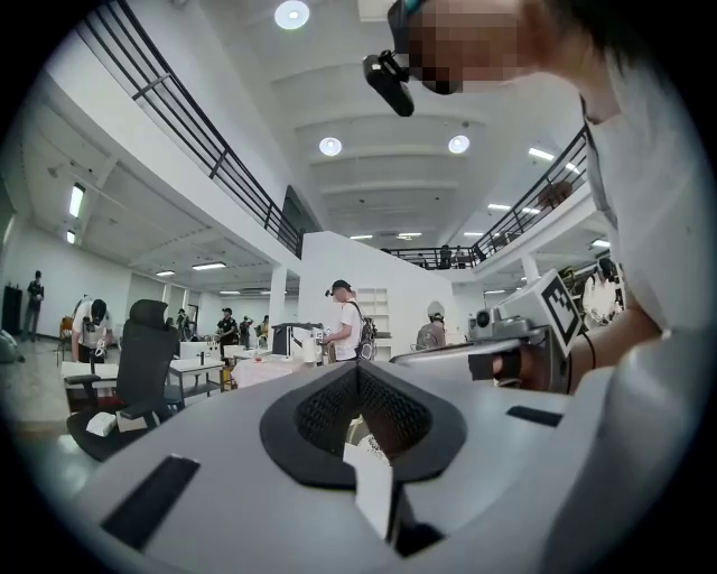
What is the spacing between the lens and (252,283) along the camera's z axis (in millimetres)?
5080

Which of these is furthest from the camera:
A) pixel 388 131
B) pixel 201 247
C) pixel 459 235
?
pixel 459 235

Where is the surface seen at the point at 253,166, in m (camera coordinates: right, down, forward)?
(-1.989, -2.266, 2.558)

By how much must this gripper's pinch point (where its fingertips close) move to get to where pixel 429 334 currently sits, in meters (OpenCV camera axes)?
(0.998, 0.651, 2.081)

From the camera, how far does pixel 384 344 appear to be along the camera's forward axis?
3424 millimetres

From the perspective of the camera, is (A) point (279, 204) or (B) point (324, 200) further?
(B) point (324, 200)

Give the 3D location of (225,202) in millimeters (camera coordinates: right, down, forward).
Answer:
(-1776, -1106, 1810)

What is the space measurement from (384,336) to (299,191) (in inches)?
176.43

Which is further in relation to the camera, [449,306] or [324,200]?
[324,200]

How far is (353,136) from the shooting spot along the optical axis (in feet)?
11.677

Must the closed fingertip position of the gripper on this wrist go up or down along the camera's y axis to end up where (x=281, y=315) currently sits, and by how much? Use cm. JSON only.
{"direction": "down", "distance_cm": 56.5}

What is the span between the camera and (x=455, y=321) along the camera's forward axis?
3497 mm

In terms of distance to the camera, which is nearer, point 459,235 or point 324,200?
point 324,200

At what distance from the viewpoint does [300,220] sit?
5777mm

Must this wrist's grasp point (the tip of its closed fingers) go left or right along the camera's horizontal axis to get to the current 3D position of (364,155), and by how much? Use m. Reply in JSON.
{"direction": "right", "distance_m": 0.202}

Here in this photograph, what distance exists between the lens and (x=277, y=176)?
340.2cm

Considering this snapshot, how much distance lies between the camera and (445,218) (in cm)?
623.4

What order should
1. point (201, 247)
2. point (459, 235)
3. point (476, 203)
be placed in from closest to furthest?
point (201, 247) < point (476, 203) < point (459, 235)

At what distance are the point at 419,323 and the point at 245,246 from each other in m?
3.719

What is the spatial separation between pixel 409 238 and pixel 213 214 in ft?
24.436

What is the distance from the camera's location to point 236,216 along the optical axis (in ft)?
6.763

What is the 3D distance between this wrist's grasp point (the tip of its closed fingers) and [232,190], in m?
3.194

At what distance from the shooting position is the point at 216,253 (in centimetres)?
298.8

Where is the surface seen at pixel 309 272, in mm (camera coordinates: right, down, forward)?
(-1177, -276, 4090)

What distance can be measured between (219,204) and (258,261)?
198.4cm

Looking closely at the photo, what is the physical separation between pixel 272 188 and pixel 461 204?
6279 mm

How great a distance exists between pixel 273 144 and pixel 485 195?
6773 mm
